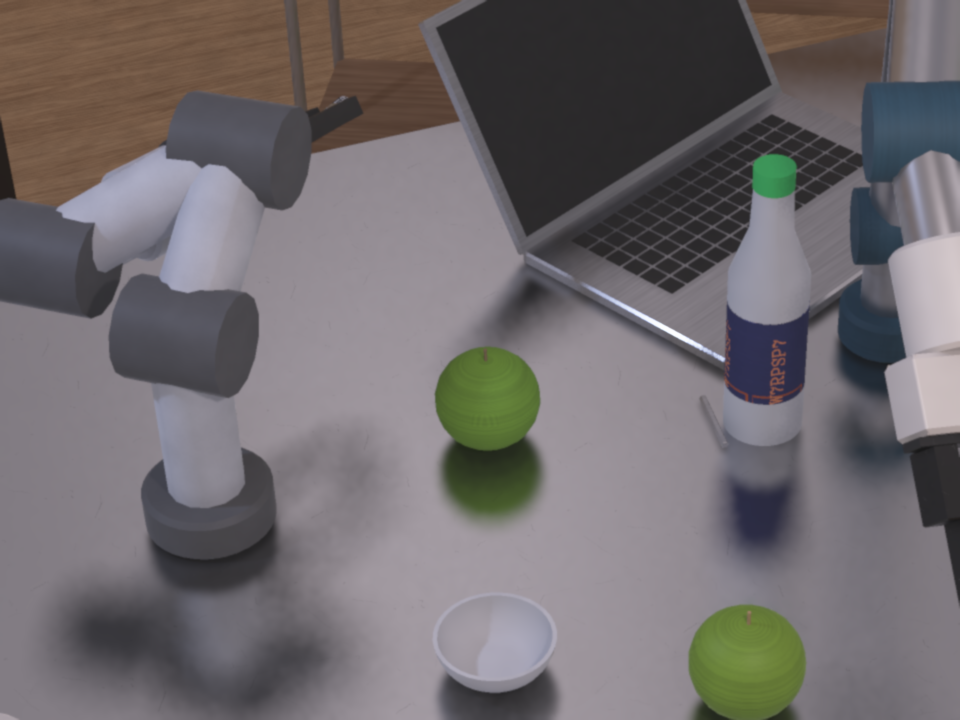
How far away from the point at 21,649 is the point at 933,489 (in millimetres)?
653

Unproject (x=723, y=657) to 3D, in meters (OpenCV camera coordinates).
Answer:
(0.156, 0.190, 1.481)

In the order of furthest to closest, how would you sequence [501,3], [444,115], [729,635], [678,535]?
[444,115] → [501,3] → [678,535] → [729,635]

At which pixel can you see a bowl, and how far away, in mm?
(495, 641), 1581 mm

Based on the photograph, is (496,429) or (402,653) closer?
(402,653)

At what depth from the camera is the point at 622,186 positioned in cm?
199.2

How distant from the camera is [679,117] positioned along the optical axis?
2.034 meters

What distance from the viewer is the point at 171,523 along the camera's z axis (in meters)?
1.645

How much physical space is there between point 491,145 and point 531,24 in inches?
4.48

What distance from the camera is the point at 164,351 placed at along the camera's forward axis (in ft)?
5.117

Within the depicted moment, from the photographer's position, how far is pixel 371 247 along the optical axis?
1960 mm

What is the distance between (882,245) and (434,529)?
403mm

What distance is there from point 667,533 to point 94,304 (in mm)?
439

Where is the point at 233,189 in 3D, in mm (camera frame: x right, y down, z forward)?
(-169, -117, 1591)

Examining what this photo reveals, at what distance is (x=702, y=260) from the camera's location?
1.905 metres

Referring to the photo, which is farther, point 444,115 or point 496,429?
point 444,115

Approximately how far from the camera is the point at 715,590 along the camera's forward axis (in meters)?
1.617

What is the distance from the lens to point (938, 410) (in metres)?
1.311
